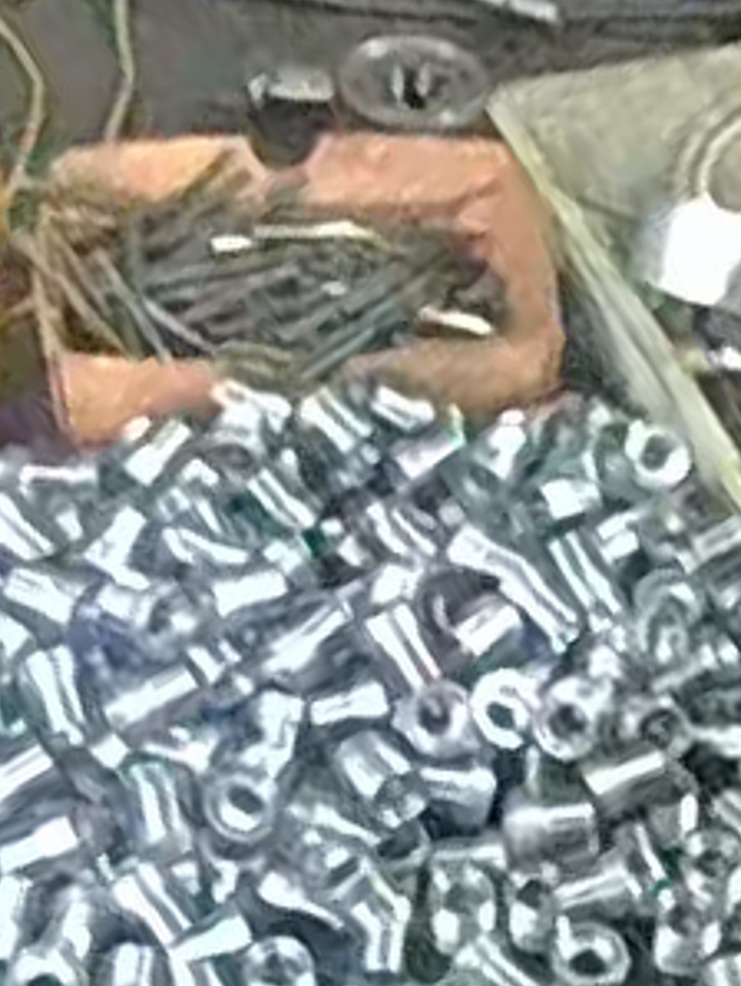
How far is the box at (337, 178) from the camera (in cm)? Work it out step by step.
Edge pixels: (47, 356), (564, 310)
Physical span ≈ 17.9 cm
Span in the image = √((564 - 47)² + (356 - 310)²) = 519 px
Focal length ≈ 2000 px
Depth = focal length · physical span / span in the image = 2000 · 17.9 / 519 = 69.0 cm
